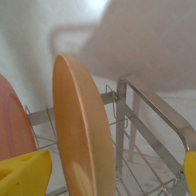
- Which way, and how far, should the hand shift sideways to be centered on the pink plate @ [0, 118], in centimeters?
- My estimate is 9.1 cm to the left.
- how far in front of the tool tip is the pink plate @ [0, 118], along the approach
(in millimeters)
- 39 mm ahead.
